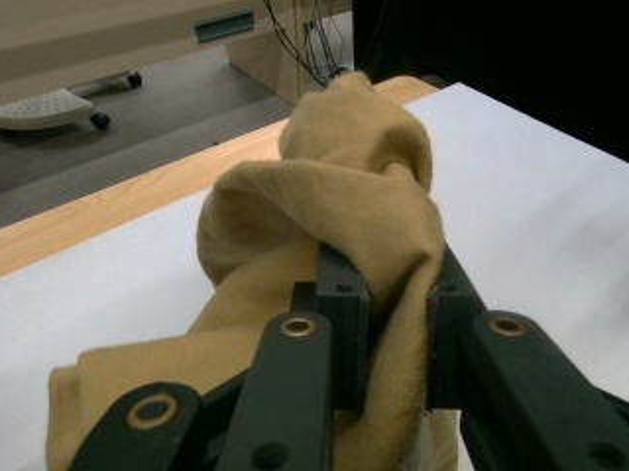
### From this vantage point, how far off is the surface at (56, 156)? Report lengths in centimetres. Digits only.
156.8

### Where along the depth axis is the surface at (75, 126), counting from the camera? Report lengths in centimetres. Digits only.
170.9

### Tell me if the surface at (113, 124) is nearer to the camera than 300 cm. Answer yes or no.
yes

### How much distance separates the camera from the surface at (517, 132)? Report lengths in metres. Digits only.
0.518

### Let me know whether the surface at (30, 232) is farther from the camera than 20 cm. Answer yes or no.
yes

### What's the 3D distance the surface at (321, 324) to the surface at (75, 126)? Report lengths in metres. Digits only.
1.935

